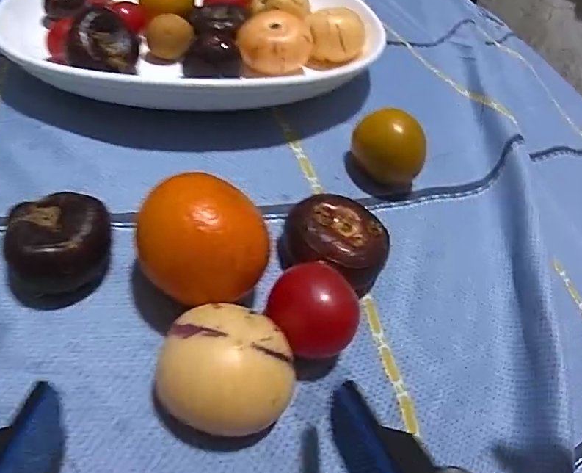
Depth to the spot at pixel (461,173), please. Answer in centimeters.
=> 24.9
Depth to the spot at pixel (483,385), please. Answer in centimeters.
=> 16.3
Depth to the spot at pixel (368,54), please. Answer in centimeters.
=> 25.4
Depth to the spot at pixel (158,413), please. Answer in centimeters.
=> 12.7
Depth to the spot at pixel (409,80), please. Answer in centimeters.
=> 31.1
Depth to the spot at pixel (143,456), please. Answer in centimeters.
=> 11.9
